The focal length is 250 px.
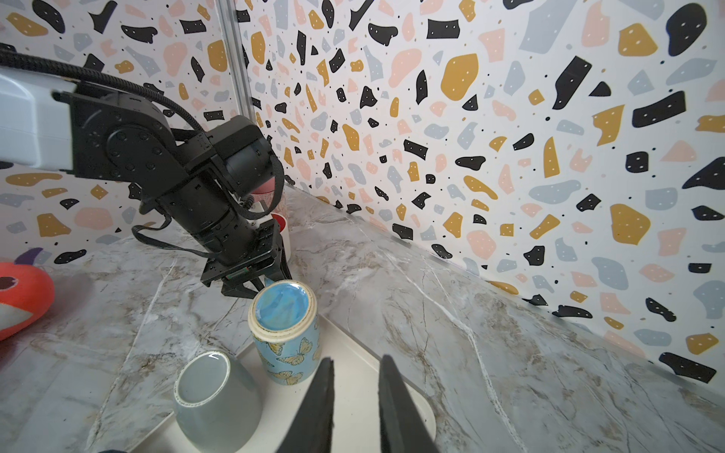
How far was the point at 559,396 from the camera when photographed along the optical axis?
360 mm

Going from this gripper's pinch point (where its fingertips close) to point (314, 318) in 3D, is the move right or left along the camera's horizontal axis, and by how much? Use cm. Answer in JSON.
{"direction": "left", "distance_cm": 5.4}

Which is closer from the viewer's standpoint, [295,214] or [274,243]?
[274,243]

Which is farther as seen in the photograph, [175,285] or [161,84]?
[161,84]

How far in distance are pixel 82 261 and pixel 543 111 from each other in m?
0.872

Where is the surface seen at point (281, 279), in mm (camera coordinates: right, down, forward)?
(-102, 68, 345)

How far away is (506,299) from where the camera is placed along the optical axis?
486 mm

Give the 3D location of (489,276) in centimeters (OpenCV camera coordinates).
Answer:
(28.0, 10.1, 53.7)

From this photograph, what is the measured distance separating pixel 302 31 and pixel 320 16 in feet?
0.183

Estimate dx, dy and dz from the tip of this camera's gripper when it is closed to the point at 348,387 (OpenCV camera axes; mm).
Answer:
(-13, 161, 259)

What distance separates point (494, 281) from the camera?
534 mm

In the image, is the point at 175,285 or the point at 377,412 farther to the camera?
the point at 175,285

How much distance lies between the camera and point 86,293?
45.5 centimetres

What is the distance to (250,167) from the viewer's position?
281 millimetres

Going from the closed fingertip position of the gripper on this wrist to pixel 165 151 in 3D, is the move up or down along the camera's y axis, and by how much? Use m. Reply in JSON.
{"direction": "up", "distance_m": 0.110}

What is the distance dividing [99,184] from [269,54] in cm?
47.3

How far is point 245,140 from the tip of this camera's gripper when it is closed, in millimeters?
254

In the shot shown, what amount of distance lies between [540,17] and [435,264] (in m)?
0.403

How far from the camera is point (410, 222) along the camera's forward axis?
60.0cm

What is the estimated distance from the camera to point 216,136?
26.7 cm

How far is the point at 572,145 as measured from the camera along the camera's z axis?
371 millimetres

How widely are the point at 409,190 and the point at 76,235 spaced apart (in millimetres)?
739

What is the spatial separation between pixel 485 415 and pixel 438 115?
44.1 cm

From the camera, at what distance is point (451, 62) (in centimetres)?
41.4

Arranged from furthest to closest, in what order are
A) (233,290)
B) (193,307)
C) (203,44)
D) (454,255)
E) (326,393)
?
(203,44), (454,255), (193,307), (233,290), (326,393)

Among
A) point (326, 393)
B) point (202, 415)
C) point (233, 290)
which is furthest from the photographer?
point (233, 290)

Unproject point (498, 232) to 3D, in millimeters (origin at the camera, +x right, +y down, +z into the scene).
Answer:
(272, 13, 488)
